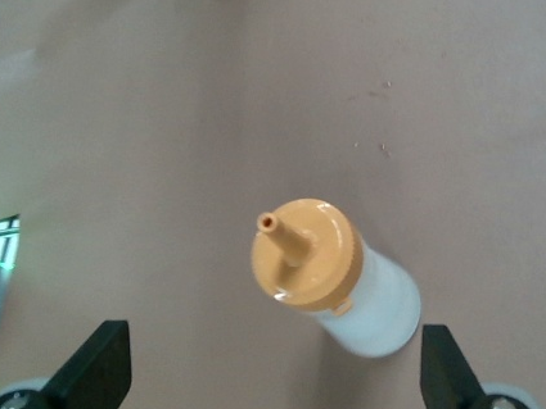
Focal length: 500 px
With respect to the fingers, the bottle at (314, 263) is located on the right.
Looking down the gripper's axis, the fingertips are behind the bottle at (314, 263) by 65 millimeters.
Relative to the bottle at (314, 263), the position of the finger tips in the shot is lower.
